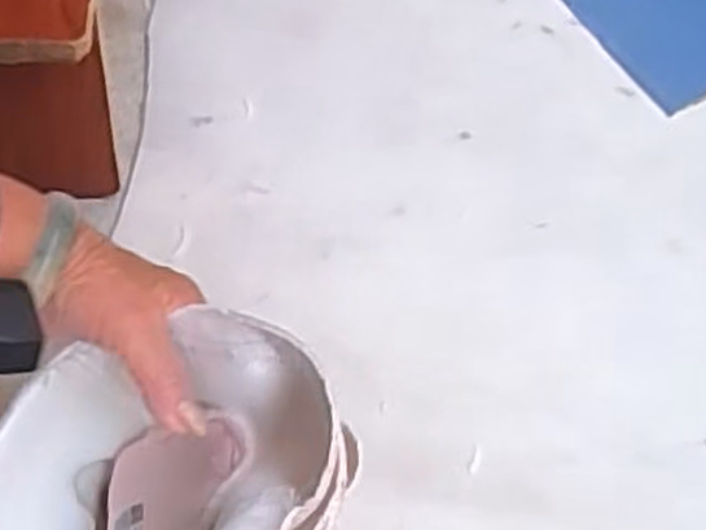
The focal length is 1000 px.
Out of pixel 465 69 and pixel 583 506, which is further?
pixel 465 69

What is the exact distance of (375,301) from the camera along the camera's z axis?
0.806 metres

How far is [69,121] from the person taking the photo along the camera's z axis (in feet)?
2.472

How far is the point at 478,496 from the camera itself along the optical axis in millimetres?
738

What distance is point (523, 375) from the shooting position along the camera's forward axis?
2.577 ft

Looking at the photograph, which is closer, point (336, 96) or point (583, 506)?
point (583, 506)

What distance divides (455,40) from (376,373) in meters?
0.347

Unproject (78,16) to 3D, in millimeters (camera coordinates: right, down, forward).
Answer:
(-167, -151, 600)

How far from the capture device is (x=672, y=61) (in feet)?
3.169

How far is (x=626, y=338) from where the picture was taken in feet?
2.627

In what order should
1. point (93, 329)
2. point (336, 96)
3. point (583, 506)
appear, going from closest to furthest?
1. point (93, 329)
2. point (583, 506)
3. point (336, 96)

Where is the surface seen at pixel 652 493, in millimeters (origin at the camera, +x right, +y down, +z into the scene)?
(221, 169, 747)

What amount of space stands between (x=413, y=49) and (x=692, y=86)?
0.269 m

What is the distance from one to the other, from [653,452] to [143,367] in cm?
47.8

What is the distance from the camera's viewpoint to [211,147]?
865 mm

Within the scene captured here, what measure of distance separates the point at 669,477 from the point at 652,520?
0.120 ft

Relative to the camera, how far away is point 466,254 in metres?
0.830

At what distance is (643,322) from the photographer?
0.807m

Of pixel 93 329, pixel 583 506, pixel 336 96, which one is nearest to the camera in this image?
pixel 93 329

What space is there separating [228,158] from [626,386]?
1.240 ft

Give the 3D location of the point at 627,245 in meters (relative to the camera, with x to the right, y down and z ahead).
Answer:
(0.230, -0.017, 0.843)

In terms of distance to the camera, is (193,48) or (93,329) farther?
(193,48)

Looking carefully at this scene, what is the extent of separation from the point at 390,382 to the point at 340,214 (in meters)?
0.154
